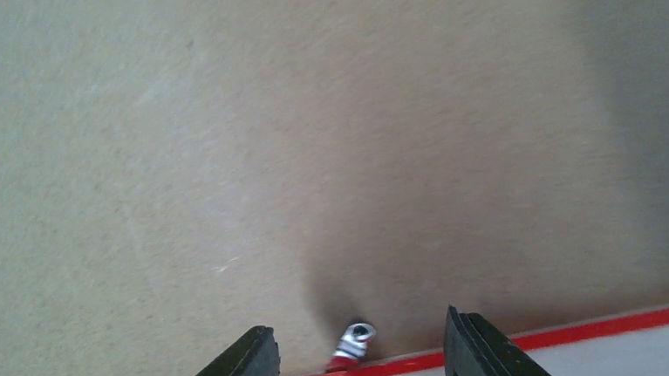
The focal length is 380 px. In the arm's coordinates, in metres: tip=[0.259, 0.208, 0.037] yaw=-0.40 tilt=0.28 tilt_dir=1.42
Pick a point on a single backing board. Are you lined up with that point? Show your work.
Single backing board: at (330, 157)
Going straight down, the gripper lands at: (366, 305)
Gap right in the image ~ -0.011 m
Gap up in the image ~ 0.047 m
Image right, in the arm's axes = (cos(yaw), sin(yaw)) = (cos(-0.40), sin(-0.40)) = (0.921, -0.389)
Image up, in the arm's axes = (-sin(yaw), cos(yaw)) = (0.389, 0.921)
Move = gap right * image right + gap up * image up = -0.011 * (0.921, -0.389) + 0.047 * (0.389, 0.921) = (0.008, 0.048) m
Target = tip + move = (0.259, 0.208) + (0.008, 0.048) = (0.267, 0.256) m
Distance to move = sqrt(0.008**2 + 0.048**2) = 0.049 m
Lined up (within 0.02 m)? 0.049 >= 0.02, so no
